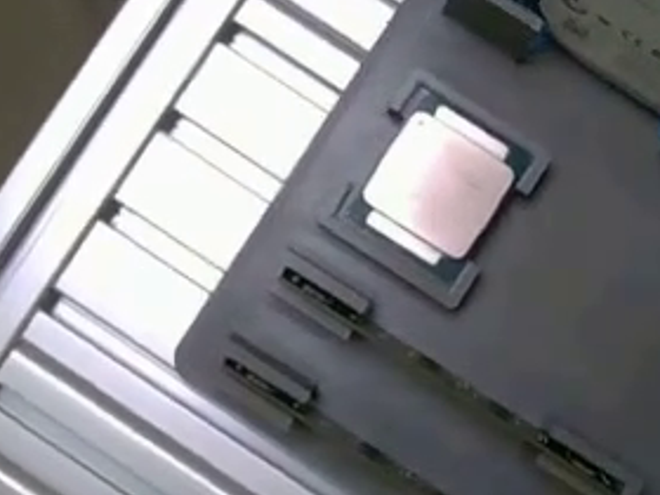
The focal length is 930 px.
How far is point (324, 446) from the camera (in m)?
0.34
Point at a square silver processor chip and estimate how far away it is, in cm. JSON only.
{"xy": [441, 180], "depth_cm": 32.0}
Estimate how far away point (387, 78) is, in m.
0.34
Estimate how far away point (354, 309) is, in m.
0.31
